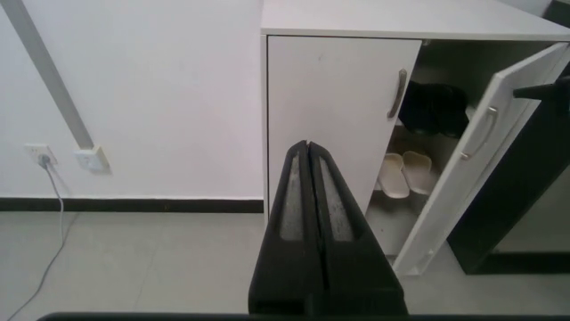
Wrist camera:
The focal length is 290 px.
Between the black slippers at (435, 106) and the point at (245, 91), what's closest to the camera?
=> The black slippers at (435, 106), it seems.
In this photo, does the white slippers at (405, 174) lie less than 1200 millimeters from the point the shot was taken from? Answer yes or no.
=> yes
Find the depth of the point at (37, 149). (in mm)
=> Its depth is about 927 millimeters.
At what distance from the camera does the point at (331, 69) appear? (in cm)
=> It's roughly 47.0 centimeters from the lens.
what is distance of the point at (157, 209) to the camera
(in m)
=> 1.103 meters from the camera.
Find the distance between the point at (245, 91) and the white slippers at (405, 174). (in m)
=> 0.497 meters
